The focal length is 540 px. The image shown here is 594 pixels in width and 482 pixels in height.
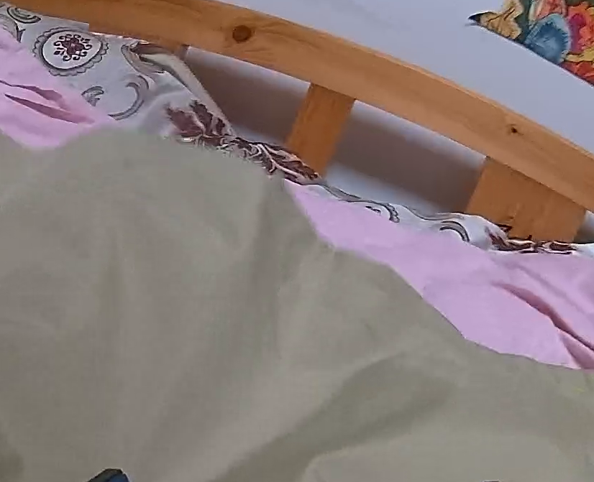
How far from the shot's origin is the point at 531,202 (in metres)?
0.505

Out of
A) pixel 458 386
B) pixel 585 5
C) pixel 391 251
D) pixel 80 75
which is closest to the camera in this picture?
pixel 458 386

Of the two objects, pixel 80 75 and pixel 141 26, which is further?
pixel 141 26

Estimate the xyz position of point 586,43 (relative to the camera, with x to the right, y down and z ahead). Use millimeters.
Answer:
(326, -248, 528)

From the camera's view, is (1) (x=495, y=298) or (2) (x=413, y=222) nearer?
(1) (x=495, y=298)

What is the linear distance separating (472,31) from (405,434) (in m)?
0.518

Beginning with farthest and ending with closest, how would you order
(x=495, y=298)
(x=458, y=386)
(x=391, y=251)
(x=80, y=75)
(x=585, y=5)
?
(x=585, y=5)
(x=80, y=75)
(x=391, y=251)
(x=495, y=298)
(x=458, y=386)

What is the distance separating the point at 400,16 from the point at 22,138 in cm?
41.2

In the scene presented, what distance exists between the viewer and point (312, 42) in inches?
20.29

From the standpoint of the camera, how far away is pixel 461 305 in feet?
1.023

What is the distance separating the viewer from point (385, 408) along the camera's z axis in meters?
0.178

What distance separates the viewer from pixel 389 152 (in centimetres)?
54.7

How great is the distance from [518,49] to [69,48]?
468 mm

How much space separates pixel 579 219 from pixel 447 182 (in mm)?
143

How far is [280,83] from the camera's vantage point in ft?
1.793

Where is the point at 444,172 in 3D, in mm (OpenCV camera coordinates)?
(150, -75, 539)

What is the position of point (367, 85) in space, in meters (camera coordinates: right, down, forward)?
(0.068, -0.157, 0.515)

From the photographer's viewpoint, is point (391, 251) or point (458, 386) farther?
point (391, 251)

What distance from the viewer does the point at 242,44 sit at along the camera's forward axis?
0.525m

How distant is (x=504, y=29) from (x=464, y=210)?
22.6 centimetres

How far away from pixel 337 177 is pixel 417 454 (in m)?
0.425

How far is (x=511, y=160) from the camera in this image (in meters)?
0.501

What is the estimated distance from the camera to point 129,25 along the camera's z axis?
0.536 metres
